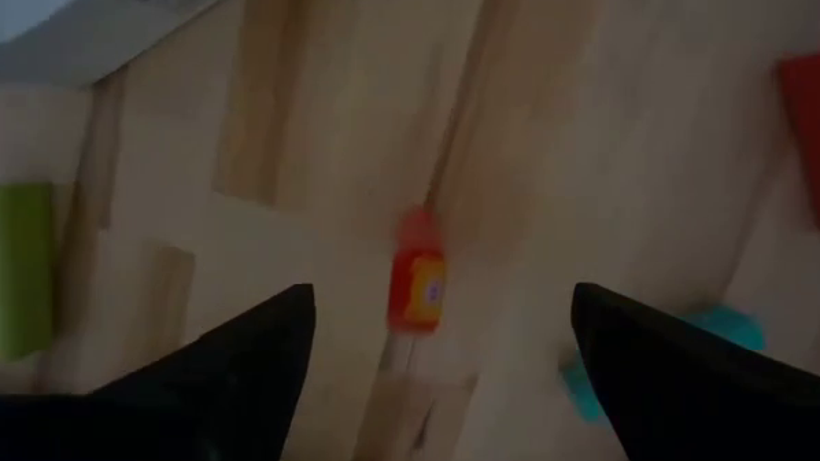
The fingertips will meet the green block at (14, 207) after a gripper-frame move of 175 mm left, 0 mm up and 80 mm forward.
